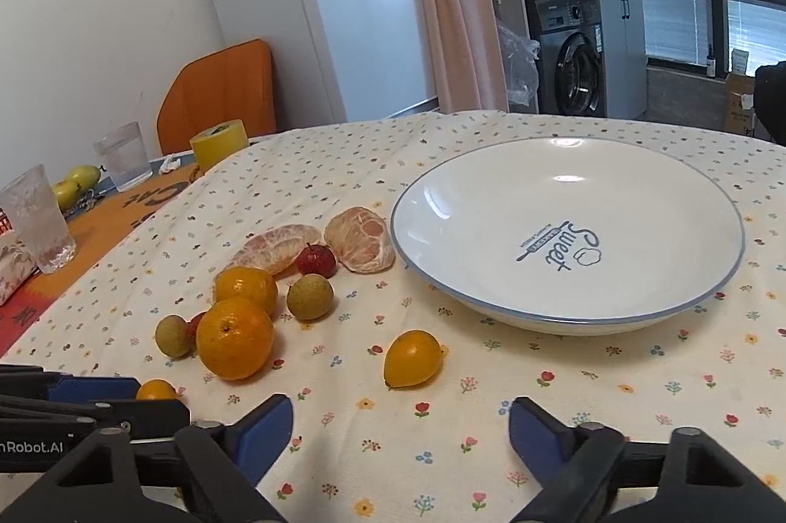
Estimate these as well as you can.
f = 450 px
Query: Turned upside down by a half turn, would the image show the plate @ (x=706, y=210) in its left half?
Result: Yes.
Query: Relative to the plate @ (x=706, y=210), is steering to the left a move away from or toward it?
Result: Away from.
